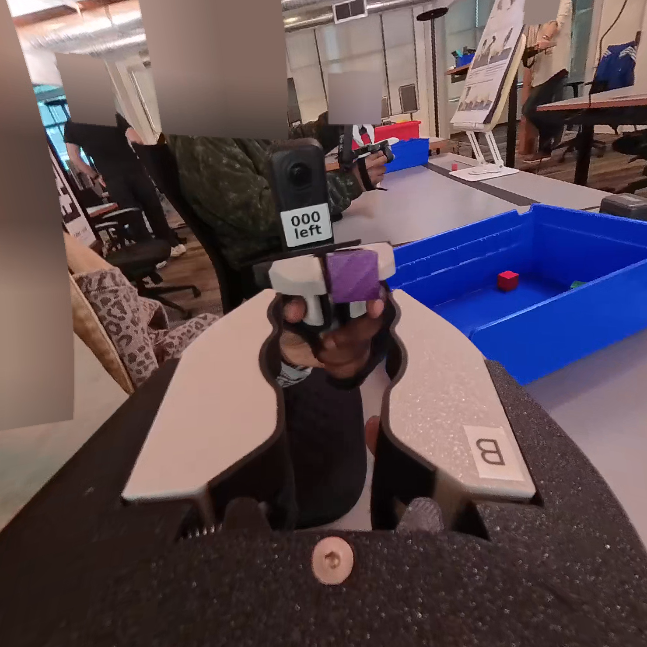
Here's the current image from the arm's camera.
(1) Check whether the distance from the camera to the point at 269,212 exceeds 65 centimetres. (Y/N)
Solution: Y
